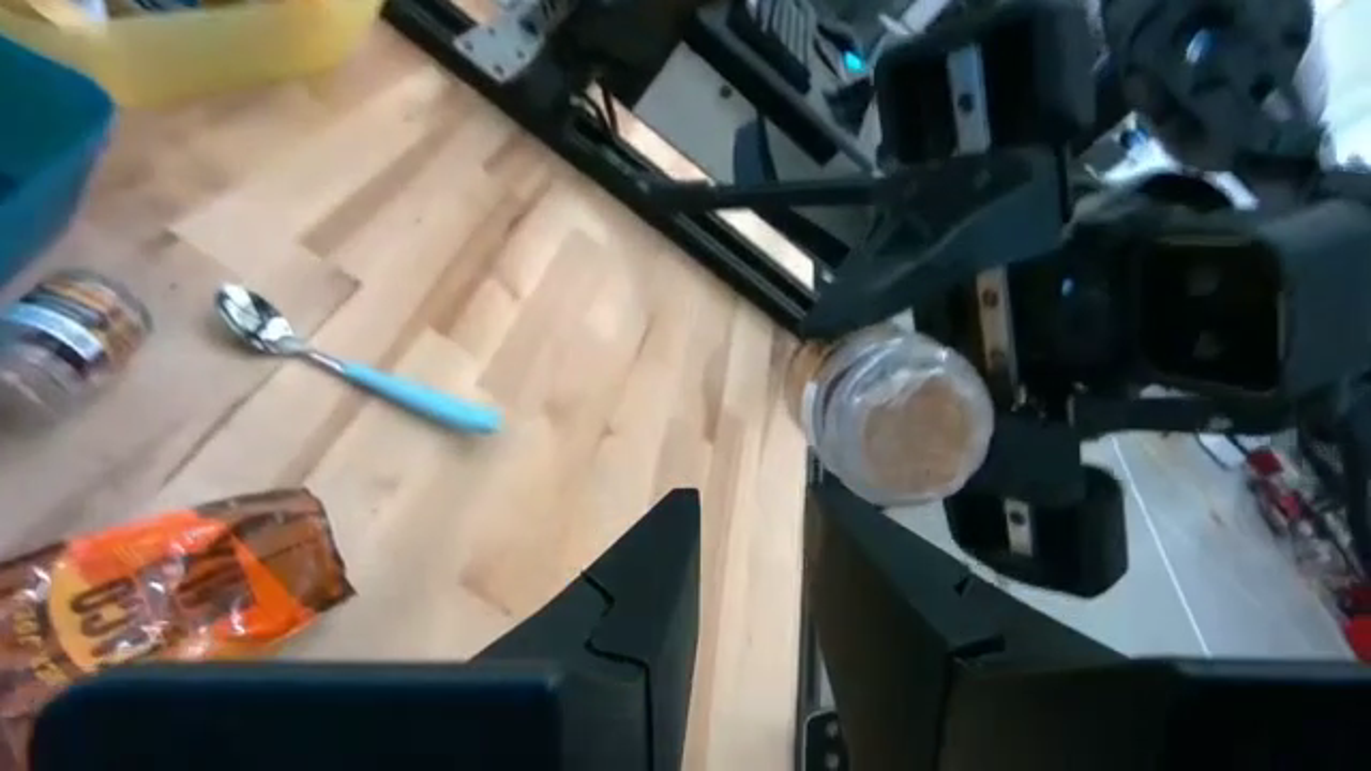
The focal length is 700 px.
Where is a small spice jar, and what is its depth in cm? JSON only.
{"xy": [887, 395], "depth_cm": 15.2}
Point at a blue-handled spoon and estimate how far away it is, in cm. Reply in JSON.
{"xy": [249, 313], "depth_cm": 34.4}
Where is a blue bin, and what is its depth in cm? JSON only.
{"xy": [54, 103], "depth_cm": 29.9}
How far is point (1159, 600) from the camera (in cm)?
325.6
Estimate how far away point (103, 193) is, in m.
0.35
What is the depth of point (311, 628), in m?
0.30
